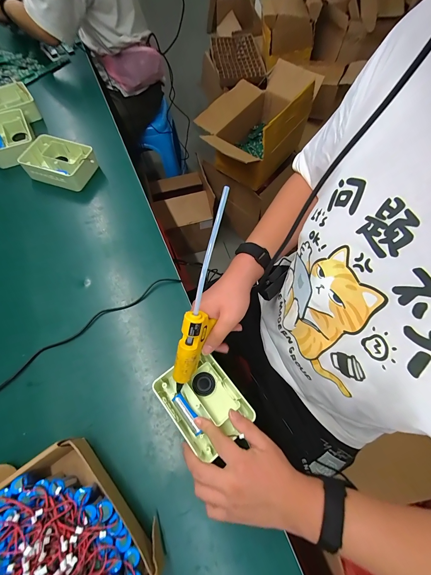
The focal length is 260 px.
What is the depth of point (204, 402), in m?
0.392
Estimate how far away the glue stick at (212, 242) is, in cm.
35.5
